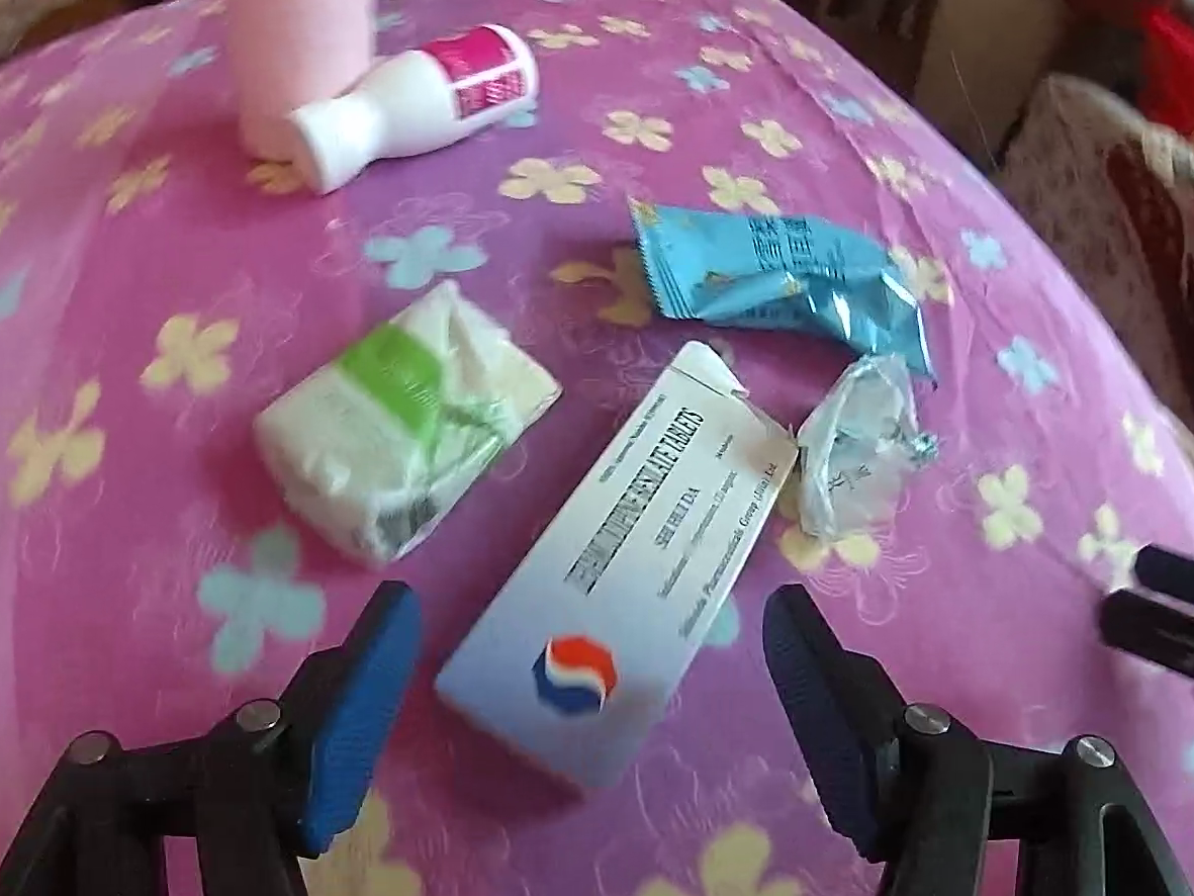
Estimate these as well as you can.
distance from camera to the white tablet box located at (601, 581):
14 centimetres
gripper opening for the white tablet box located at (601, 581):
5 centimetres
